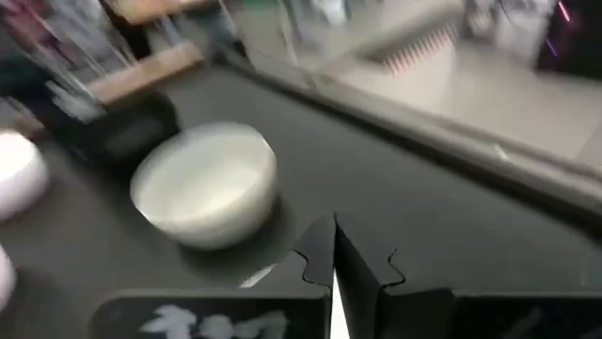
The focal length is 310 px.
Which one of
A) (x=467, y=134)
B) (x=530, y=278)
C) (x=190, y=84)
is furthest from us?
(x=190, y=84)

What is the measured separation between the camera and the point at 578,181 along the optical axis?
302 millimetres

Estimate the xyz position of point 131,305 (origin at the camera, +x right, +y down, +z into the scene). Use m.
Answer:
(-0.020, 0.016, 0.036)

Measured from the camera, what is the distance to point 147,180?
0.344 m

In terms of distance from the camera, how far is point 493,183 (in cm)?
33.2

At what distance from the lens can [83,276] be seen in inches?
12.85

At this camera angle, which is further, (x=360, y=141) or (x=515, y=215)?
(x=360, y=141)

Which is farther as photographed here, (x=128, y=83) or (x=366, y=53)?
(x=366, y=53)

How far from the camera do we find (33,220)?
0.400m

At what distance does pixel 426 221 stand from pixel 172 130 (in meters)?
0.380

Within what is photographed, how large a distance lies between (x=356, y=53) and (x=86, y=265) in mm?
2193

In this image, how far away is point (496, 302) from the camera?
0.036m

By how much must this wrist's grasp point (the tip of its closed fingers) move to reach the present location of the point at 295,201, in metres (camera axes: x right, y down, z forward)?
(-0.019, 0.017, 0.248)

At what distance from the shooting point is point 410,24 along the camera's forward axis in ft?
7.995

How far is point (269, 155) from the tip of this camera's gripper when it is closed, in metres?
0.219

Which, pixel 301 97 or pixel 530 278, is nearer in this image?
pixel 530 278

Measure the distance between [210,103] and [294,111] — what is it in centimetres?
16.8

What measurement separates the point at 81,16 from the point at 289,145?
6.082 ft

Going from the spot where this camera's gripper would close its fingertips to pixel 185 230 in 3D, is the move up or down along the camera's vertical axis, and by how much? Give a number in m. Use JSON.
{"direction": "down", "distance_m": 0.035}

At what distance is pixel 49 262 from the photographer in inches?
13.67

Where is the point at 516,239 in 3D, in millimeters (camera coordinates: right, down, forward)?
(198, 63, 283)

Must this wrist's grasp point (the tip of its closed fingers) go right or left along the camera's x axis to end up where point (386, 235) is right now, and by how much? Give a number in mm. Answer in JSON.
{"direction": "right", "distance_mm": 72}

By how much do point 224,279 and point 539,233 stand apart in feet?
0.991

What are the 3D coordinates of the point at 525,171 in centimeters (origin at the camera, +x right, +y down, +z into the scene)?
(23.4, 0.0, 32.0)

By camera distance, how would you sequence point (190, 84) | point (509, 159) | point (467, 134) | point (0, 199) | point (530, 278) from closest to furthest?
point (530, 278) → point (509, 159) → point (467, 134) → point (0, 199) → point (190, 84)

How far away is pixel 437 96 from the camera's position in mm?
1659

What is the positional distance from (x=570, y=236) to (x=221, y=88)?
0.552 metres
